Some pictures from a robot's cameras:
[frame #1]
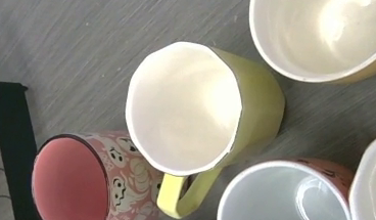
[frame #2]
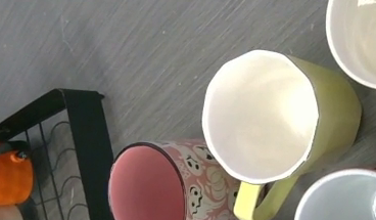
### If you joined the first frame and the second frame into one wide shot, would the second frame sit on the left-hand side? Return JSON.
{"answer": "yes"}

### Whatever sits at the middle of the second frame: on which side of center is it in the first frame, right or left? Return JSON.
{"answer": "left"}

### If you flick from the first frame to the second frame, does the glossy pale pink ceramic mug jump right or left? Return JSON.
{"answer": "right"}

